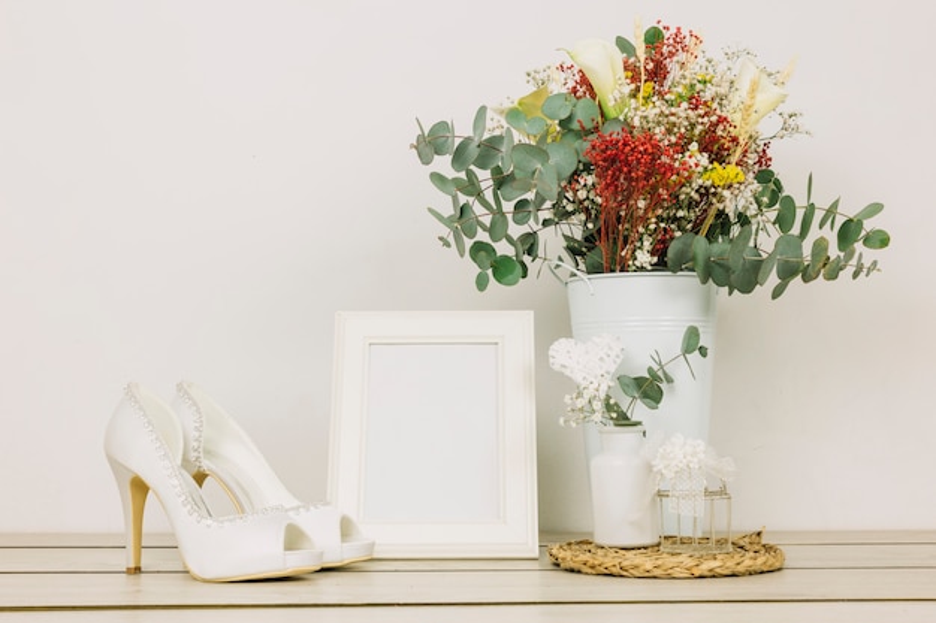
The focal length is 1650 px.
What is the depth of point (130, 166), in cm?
187.9
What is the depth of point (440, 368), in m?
1.676
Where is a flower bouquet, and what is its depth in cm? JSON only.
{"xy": [642, 174], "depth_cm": 153.7}
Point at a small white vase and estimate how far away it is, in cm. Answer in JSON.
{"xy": [622, 490], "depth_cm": 152.8}
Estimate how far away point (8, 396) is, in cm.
185.8
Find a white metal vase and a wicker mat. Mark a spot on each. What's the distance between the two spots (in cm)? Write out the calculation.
White metal vase: pixel (649, 333), depth ≈ 161.5 cm
Wicker mat: pixel (667, 563), depth ≈ 146.4 cm
Offset across the image ≈ 20.3 cm
Depth offset = 161.5 - 146.4 = 15.1 cm
Distance = √(offset across the image² + depth offset²) = √(20.3² + 15.1²) = 25.3 cm
